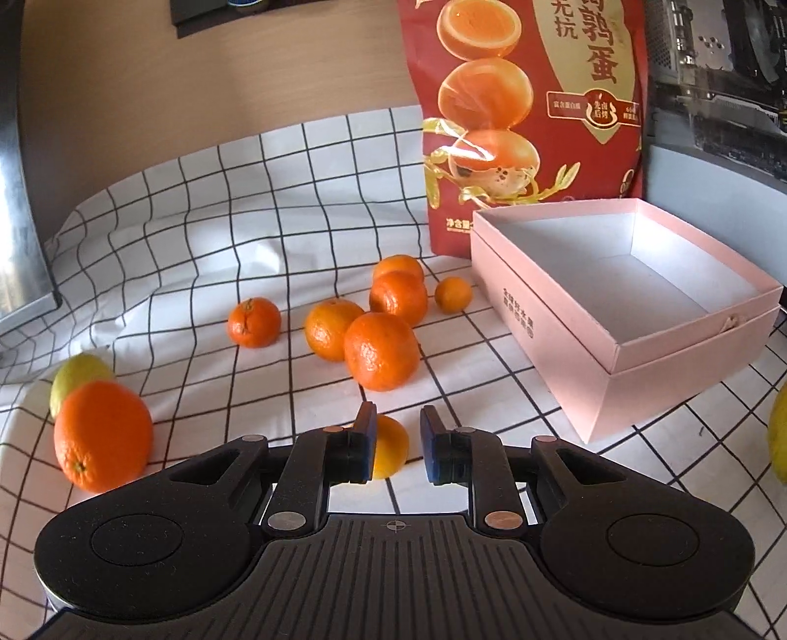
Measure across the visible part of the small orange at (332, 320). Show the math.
Real span ≈ 4.3 cm
Edges: (317, 355), (342, 298)
Span in pixels = √((342 - 317)² + (355 - 298)²) = 62 px
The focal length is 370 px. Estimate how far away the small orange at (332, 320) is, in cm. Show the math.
Depth = focal length · real span / span in pixels = 370 · 4.3 / 62 = 25.7 cm
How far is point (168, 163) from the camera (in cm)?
31.4
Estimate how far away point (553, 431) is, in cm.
18.6
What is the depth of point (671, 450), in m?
0.15
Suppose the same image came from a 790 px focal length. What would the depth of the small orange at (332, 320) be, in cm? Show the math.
Depth = focal length · real span / span in pixels = 790 · 4.3 / 62 = 54.8 cm
